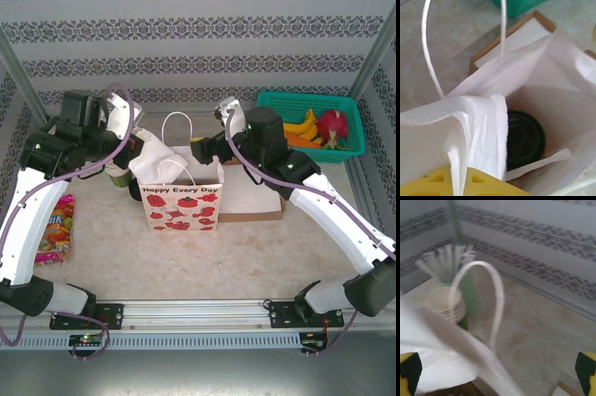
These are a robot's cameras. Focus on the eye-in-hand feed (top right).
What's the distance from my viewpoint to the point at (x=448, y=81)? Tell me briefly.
Maybe 50.5 centimetres.

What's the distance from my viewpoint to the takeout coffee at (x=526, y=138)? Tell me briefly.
Maybe 35.0 centimetres.

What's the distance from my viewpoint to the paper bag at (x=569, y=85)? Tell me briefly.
Maybe 31.0 centimetres.

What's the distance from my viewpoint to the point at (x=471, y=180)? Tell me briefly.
Maybe 8.0 centimetres.

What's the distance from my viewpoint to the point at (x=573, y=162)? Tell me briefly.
Maybe 27.0 centimetres.

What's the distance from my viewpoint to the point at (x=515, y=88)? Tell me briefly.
Maybe 36.8 centimetres.

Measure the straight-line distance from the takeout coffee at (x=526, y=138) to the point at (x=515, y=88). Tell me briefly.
Close to 7.6 centimetres.

